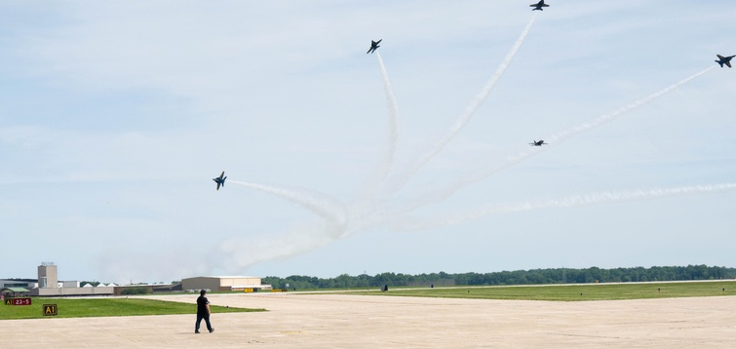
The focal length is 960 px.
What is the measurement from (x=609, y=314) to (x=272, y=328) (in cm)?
1744

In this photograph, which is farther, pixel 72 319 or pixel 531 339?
pixel 72 319

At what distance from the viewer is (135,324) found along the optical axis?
48280 millimetres

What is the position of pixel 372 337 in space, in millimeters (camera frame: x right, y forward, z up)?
(182, 36286, -6142)

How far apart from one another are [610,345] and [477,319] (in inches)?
686

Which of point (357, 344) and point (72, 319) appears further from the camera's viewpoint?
point (72, 319)

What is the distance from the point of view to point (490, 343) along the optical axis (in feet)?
106

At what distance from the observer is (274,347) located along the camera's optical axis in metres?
32.6

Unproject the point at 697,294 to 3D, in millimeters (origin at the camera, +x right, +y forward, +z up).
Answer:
(27258, 80059, -9964)

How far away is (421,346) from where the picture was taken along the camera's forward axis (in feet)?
104

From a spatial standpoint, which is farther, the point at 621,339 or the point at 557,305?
the point at 557,305

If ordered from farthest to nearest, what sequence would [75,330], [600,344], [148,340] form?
[75,330]
[148,340]
[600,344]

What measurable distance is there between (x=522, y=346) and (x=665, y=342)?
4578mm

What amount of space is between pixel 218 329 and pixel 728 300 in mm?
36953

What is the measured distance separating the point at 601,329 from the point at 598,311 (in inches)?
603

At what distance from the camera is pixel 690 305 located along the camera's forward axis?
57.1 metres

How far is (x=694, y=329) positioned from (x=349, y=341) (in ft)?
43.9

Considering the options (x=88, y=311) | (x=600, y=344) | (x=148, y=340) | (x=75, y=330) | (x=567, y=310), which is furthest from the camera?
(x=88, y=311)

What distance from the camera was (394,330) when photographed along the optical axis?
40.0 meters

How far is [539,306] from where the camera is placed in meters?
61.1

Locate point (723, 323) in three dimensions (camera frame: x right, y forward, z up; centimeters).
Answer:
(1478, 4021, -618)

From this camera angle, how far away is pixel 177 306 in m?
74.8

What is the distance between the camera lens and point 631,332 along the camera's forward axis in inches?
1403
